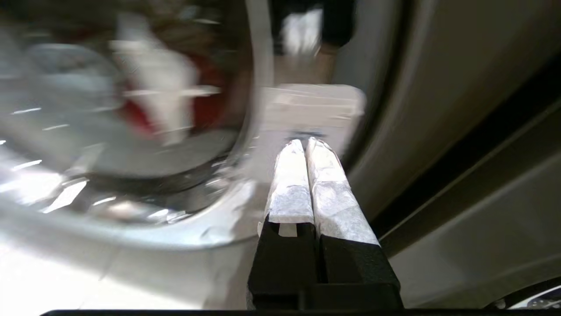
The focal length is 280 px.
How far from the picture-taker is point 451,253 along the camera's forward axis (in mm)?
232

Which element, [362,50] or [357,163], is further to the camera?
[357,163]

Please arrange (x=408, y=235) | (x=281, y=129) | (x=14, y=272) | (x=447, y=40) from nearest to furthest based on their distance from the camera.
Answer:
(x=447, y=40) < (x=281, y=129) < (x=408, y=235) < (x=14, y=272)

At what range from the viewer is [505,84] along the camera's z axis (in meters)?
0.15

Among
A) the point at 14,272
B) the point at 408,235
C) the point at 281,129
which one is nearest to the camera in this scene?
the point at 281,129

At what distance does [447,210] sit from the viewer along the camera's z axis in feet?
0.74

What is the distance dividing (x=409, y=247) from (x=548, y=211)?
114mm

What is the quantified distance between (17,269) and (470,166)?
829 mm

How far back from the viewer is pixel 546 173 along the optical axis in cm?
16.1

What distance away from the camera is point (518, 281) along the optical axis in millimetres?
209

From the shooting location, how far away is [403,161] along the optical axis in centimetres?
19.7

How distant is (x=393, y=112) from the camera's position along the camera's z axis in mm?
158

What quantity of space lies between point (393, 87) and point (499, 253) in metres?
0.16

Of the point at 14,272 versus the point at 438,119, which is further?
the point at 14,272

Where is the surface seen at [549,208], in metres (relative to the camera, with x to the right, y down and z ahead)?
(0.162, 0.030, 0.169)

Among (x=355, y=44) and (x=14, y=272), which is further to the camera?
(x=14, y=272)

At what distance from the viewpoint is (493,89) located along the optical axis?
0.15m

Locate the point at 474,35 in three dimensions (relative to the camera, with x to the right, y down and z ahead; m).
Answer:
(0.082, -0.052, 0.119)

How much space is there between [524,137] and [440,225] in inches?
3.59

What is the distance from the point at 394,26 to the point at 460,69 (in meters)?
0.04

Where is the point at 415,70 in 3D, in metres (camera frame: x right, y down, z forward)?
(0.065, -0.043, 0.136)

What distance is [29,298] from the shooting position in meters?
0.57

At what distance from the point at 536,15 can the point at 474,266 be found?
0.624ft
